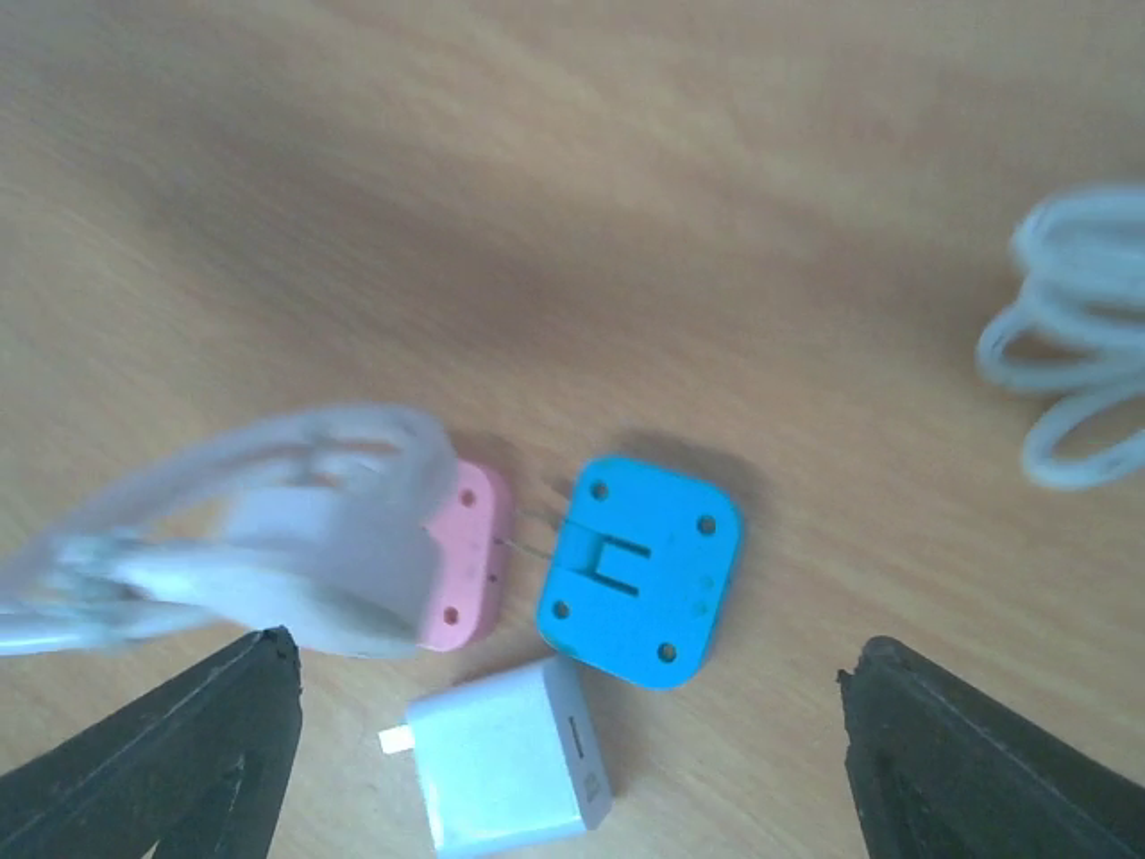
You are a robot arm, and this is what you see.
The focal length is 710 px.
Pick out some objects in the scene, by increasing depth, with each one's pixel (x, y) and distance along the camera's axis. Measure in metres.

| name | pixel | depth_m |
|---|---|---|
| white coiled cable | [1079, 253] | 0.169 |
| blue plastic block | [637, 584] | 0.216 |
| pink plastic block | [471, 530] | 0.238 |

